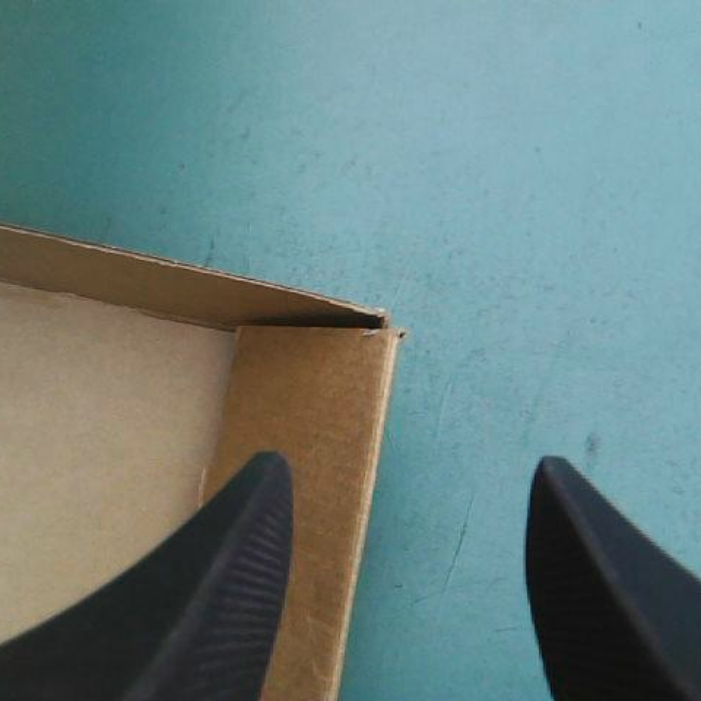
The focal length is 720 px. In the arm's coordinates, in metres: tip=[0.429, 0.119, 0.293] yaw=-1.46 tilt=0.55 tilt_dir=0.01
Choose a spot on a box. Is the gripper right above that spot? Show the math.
Box: pixel (114, 380)
Going straight down, the gripper lands at: (385, 481)
Error right in the image ≈ -0.116 m
Error up in the image ≈ 0.038 m
Image right, in the arm's axes = (cos(yaw), sin(yaw)) = (cos(-1.46), sin(-1.46)) = (0.111, -0.994)
Image up, in the arm's axes = (-sin(yaw), cos(yaw)) = (0.994, 0.111)
Move = error right × image right + error up × image up = -0.116 × (0.111, -0.994) + 0.038 × (0.994, 0.111) = (0.025, 0.120) m
New position = tip + move = (0.429, 0.119) + (0.025, 0.120) = (0.454, 0.239) m
Length of the move = √(0.025² + 0.120²) = 0.123 m
Lined up (within 0.02 m)? 0.123 ≥ 0.02, so no
